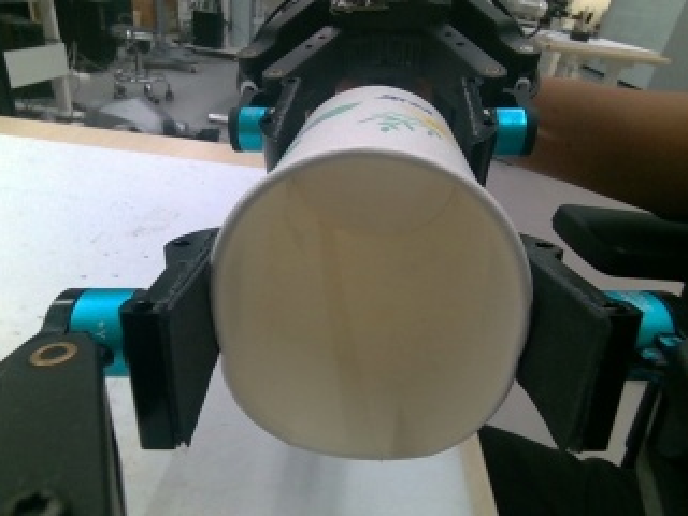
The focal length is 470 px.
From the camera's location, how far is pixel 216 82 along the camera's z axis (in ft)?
11.376

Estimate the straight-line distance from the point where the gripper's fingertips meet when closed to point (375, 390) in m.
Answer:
0.028

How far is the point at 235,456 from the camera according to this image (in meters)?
0.195

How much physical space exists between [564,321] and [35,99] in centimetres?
291.9

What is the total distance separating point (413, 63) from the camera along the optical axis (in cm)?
19.4

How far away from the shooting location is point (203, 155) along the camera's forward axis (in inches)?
19.73

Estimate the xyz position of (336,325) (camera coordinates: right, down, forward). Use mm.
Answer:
(-2, 13, 90)

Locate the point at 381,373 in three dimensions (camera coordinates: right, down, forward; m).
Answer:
(0.007, 0.023, 0.093)

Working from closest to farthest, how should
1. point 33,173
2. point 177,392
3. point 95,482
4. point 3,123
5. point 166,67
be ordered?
point 95,482, point 177,392, point 33,173, point 3,123, point 166,67

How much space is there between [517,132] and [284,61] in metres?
0.089

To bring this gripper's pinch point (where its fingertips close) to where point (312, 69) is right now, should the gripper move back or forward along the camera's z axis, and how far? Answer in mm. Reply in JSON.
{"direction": "forward", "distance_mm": 66}

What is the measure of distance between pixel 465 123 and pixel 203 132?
6.188 feet

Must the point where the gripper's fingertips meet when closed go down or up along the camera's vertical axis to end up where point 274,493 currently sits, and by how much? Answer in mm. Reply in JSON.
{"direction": "down", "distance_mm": 87}

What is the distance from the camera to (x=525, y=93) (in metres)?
0.167

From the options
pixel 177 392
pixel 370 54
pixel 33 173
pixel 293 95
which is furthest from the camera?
pixel 33 173

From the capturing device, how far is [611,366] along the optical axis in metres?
0.073

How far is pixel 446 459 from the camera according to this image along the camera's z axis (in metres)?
0.211

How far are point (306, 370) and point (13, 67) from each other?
2487 millimetres

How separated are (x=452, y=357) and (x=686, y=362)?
0.036m

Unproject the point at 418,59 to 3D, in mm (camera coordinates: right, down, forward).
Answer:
(30, -82, 194)

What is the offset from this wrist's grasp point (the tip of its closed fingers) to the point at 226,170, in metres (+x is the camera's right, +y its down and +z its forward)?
(-0.123, -0.096, 0.357)

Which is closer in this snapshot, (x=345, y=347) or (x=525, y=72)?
(x=345, y=347)

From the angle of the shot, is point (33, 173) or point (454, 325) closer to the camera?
point (454, 325)

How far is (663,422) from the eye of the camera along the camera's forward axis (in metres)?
0.069

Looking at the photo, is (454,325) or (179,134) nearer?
(454,325)

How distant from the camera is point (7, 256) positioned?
291 millimetres

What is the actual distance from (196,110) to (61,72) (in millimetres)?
759
